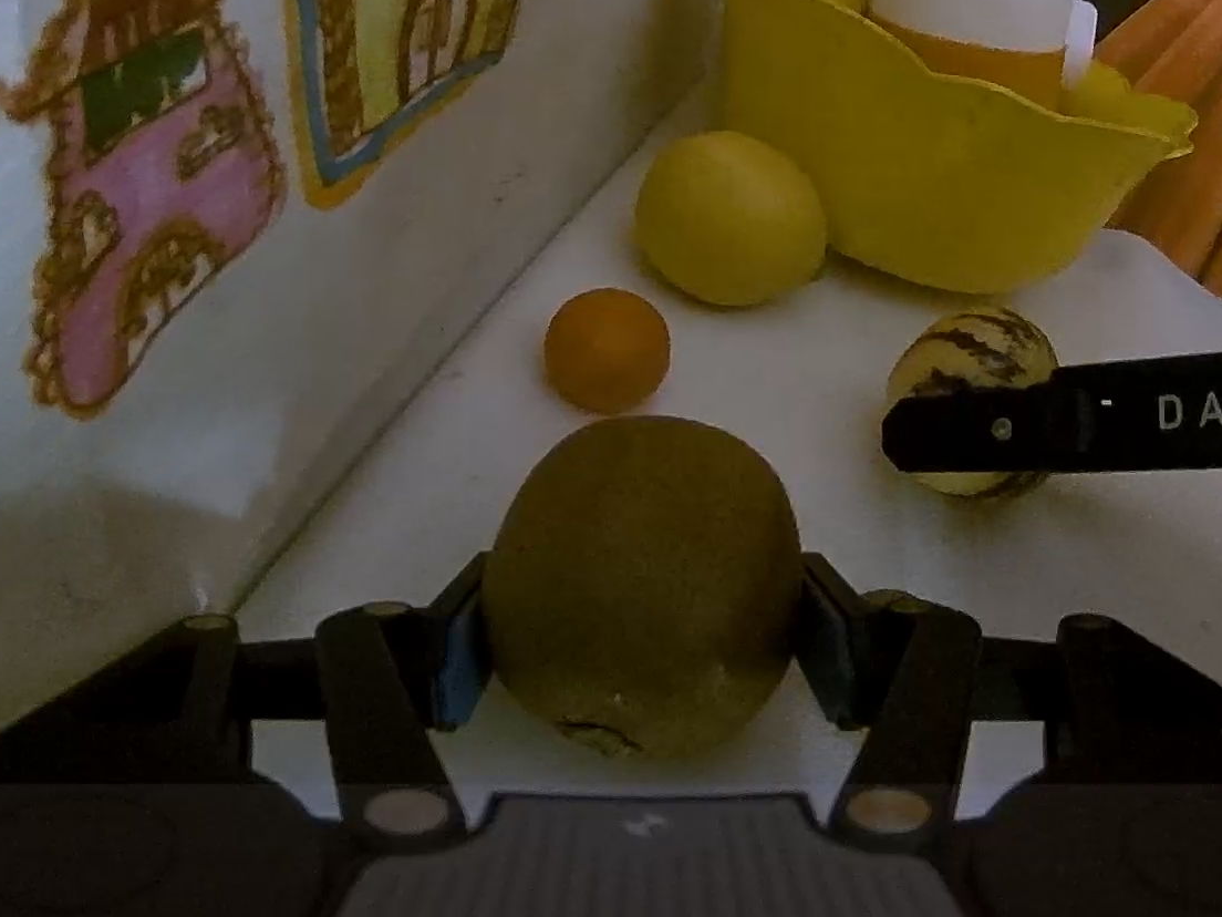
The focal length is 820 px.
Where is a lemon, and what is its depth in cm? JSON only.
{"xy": [729, 216], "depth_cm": 24.1}
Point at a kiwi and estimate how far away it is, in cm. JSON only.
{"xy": [641, 581], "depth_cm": 11.4}
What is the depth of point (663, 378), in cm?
21.9
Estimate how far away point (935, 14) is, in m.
0.254
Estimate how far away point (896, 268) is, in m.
0.288
